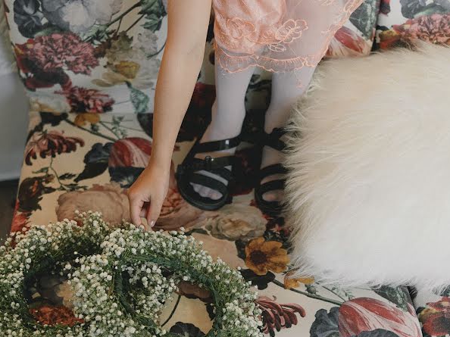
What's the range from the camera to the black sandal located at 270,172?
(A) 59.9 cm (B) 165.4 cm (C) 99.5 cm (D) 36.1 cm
C
